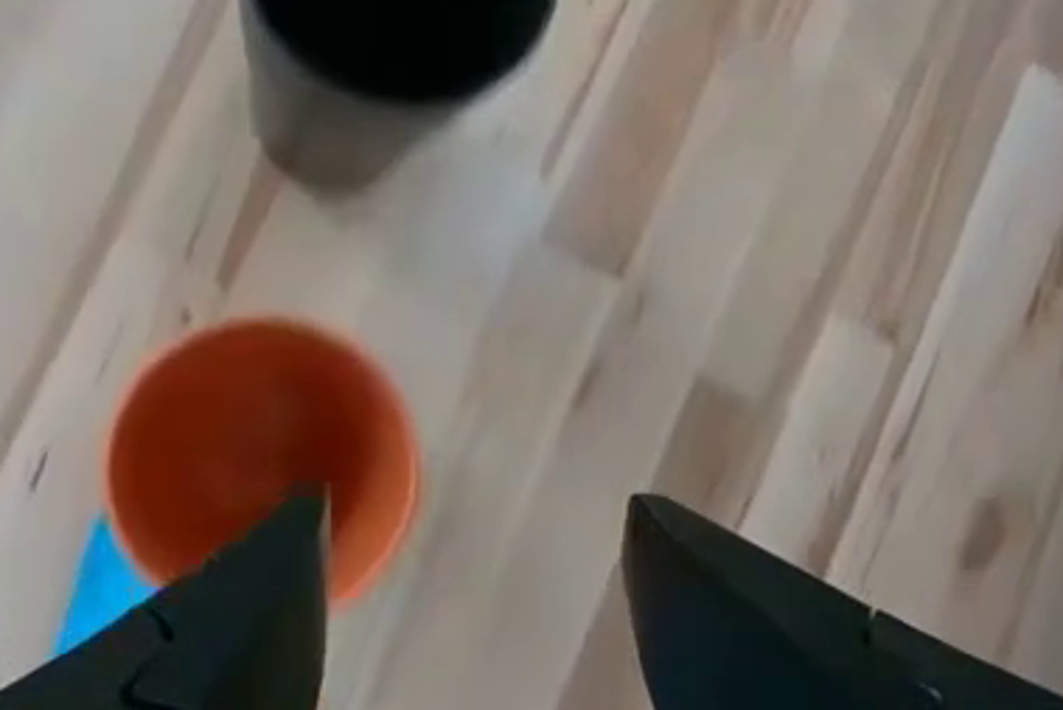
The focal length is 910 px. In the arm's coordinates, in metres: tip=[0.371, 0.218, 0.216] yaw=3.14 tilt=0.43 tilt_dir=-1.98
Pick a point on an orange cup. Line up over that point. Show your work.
Orange cup: pixel (256, 453)
Where the gripper would land: (351, 470)
Error right in the image: about -0.027 m
Error up in the image: about 0.003 m
Image right, in the arm's axes = (cos(yaw), sin(yaw)) = (cos(3.14), sin(3.14)) = (-1.000, 0.002)
Image up, in the arm's axes = (-sin(yaw), cos(yaw)) = (-0.002, -1.000)
Move = error right * image right + error up * image up = -0.027 * (-1.000, 0.002) + 0.003 * (-0.002, -1.000) = (0.027, -0.003) m
Target = tip + move = (0.371, 0.218) + (0.027, -0.003) = (0.398, 0.215) m
Length of the move = sqrt(0.027^2 + (-0.003)^2) = 0.027 m
Lined up to begin with (within 0.02 m)? 0.027 >= 0.02, so no
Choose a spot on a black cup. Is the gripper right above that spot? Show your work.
Black cup: pixel (396, 7)
Where the gripper would land: (351, 470)
Error right in the image: about 0.018 m
Error up in the image: about 0.147 m
Image right, in the arm's axes = (cos(yaw), sin(yaw)) = (cos(3.14), sin(3.14)) = (-1.000, 0.002)
Image up, in the arm's axes = (-sin(yaw), cos(yaw)) = (-0.002, -1.000)
Move = error right * image right + error up * image up = 0.018 * (-1.000, 0.002) + 0.147 * (-0.002, -1.000) = (-0.018, -0.147) m
Target = tip + move = (0.371, 0.218) + (-0.018, -0.147) = (0.353, 0.071) m
Length of the move = sqrt((-0.018)^2 + (-0.147)^2) = 0.148 m
Lined up (within 0.02 m)? 0.148 >= 0.02, so no
